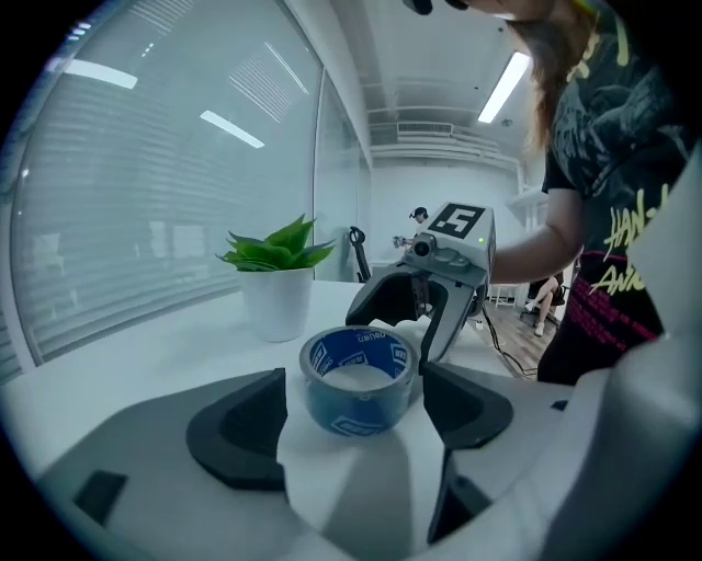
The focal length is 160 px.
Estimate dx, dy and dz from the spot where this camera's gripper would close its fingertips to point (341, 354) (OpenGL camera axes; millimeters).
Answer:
(-18, -19, -47)

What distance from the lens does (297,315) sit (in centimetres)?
21.0

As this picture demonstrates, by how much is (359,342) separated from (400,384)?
74 millimetres

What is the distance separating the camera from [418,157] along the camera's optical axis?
2647 millimetres

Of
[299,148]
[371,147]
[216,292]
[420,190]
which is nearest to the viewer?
[216,292]

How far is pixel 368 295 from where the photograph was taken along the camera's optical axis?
0.19 metres

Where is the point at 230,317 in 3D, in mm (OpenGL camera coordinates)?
(-242, -70, -283)

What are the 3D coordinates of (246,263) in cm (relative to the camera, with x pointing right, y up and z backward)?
(-11.1, 2.0, -15.5)

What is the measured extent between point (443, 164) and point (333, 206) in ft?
9.48

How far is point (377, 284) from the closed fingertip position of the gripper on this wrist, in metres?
0.10

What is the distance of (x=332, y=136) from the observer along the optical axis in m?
1.04

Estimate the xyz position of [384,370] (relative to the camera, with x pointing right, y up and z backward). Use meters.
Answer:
(0.032, -0.087, -0.150)

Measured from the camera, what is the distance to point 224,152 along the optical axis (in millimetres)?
350

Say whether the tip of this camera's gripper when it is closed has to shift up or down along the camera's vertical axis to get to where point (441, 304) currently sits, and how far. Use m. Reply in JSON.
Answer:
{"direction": "up", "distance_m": 0.033}

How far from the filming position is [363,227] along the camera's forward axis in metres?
2.37

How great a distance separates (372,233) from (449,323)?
10.347 feet

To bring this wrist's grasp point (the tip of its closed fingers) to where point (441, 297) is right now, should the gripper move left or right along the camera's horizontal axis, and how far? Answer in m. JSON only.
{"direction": "right", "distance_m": 0.084}

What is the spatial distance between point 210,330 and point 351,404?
0.28 metres

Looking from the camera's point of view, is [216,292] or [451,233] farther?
[216,292]

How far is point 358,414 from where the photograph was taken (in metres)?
0.08

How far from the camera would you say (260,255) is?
0.551 ft

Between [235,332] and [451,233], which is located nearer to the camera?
[451,233]

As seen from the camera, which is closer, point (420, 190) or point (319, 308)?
point (319, 308)

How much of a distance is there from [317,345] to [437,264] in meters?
0.15

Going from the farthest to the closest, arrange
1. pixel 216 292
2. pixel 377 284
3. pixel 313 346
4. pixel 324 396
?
pixel 216 292
pixel 377 284
pixel 313 346
pixel 324 396

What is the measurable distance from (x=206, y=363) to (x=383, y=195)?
11.141ft

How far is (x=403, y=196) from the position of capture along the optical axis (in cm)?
286.9
